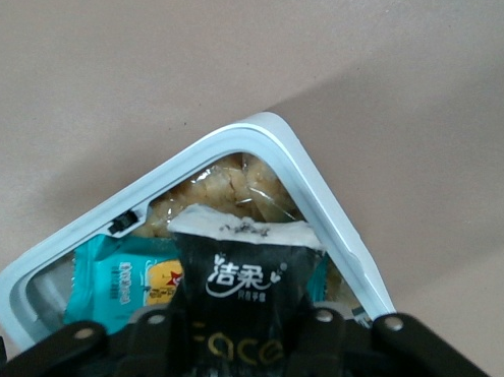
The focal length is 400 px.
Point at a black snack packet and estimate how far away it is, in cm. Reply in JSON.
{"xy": [247, 268], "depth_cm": 11.7}
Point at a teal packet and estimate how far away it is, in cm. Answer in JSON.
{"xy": [129, 273], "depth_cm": 16.0}
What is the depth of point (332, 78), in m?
0.260
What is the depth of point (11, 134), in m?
0.284
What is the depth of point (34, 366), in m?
0.094
